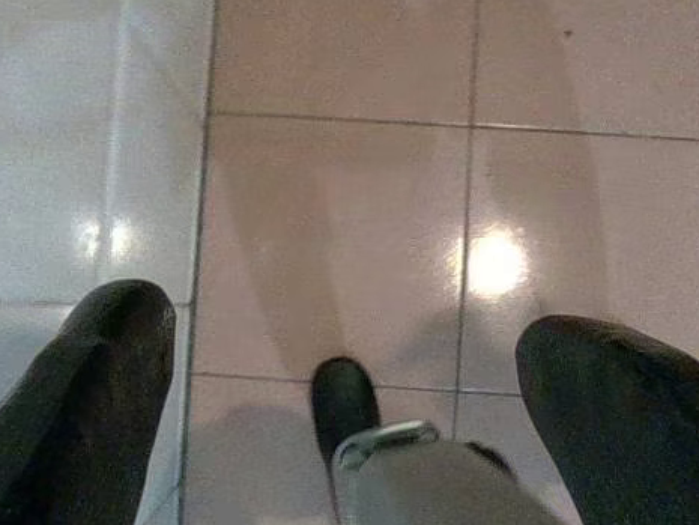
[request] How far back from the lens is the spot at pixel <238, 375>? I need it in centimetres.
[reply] Estimated at 64.6 cm.
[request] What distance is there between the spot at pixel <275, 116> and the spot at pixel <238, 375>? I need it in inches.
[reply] Around 10.9 in.
